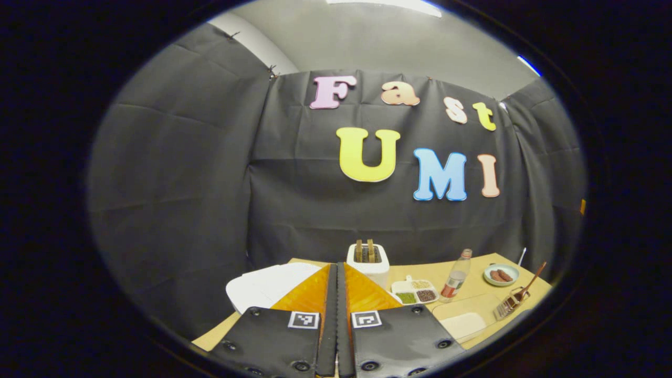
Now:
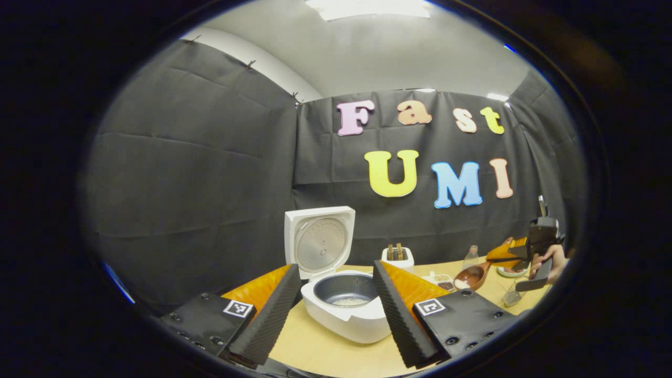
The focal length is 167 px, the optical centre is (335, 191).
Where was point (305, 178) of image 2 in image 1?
[264, 152]
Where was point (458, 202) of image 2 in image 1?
[440, 196]
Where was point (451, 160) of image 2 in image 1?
[437, 149]
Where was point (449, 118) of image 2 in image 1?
[439, 105]
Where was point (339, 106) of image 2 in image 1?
[317, 79]
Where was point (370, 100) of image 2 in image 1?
[353, 76]
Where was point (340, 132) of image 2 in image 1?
[312, 105]
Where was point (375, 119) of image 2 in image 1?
[354, 95]
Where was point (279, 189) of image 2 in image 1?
[232, 163]
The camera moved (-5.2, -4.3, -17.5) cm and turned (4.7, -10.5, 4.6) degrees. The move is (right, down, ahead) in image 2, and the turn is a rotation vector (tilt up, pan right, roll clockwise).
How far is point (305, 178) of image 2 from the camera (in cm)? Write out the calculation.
Match in image 1: (264, 152)
Lens distortion: too large to triangulate
Depth ≈ 120.0 cm
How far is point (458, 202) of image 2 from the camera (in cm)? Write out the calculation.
Match in image 1: (440, 196)
Lens distortion: too large to triangulate
Depth ≈ 86.9 cm
